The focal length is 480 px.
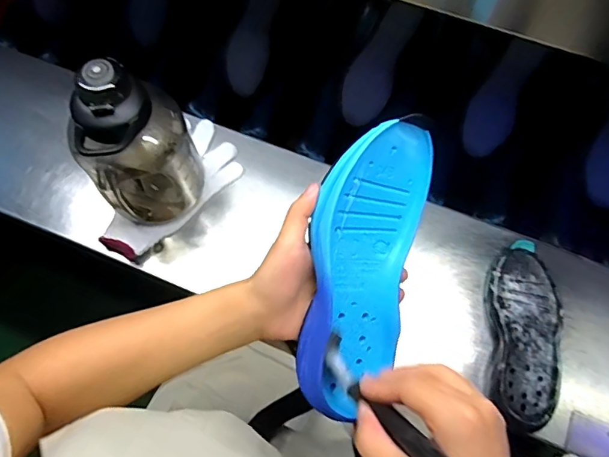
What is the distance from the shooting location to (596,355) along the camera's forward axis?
1.926ft

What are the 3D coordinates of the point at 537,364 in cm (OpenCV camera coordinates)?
(27.3, 16.0, 55.6)

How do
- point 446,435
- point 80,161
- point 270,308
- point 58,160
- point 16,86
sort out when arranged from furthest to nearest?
1. point 16,86
2. point 58,160
3. point 80,161
4. point 270,308
5. point 446,435

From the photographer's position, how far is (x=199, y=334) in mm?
352

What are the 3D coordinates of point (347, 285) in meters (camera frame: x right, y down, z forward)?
(0.034, 0.045, 0.374)

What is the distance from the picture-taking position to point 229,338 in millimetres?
361

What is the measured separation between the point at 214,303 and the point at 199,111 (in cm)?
47.6

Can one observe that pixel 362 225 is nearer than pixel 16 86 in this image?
Yes

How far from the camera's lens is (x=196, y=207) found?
0.65 meters

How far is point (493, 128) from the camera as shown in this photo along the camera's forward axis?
73.5 centimetres

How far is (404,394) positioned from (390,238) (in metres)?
0.14

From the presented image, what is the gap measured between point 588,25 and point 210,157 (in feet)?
1.86

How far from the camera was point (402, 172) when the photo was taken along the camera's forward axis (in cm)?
37.8

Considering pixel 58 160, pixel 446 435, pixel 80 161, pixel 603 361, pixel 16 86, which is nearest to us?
pixel 446 435

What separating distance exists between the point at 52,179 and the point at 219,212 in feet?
0.77

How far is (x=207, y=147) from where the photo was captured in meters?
0.68

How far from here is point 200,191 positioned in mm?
624

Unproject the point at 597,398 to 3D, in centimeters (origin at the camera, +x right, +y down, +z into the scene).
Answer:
(35.1, 20.4, 56.8)

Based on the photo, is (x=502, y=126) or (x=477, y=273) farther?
(x=502, y=126)

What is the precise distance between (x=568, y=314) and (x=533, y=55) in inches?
15.28

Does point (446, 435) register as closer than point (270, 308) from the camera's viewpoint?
Yes

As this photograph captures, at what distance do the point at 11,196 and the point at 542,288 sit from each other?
2.314 feet

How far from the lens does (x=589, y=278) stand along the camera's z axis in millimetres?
618
